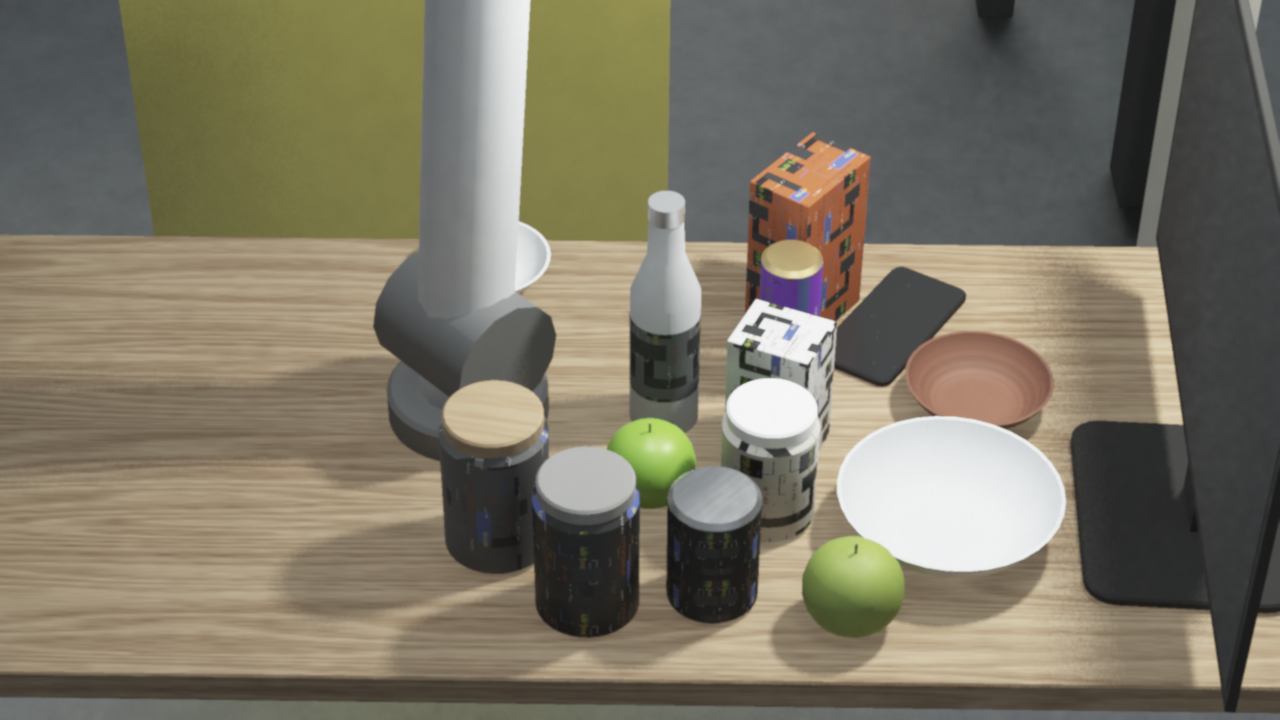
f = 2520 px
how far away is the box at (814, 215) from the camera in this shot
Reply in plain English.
218 cm or so.

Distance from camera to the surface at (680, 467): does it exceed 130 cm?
Yep.

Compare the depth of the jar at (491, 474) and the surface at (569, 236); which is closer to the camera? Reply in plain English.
That would be the jar at (491, 474).

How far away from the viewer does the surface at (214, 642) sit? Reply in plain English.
Approximately 199 cm.

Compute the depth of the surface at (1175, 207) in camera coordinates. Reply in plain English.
About 217 cm.

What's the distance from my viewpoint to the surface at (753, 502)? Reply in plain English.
Roughly 196 cm.

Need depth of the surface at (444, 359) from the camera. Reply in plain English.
I'd say 209 cm.

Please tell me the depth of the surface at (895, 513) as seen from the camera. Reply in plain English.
Depth: 210 cm.

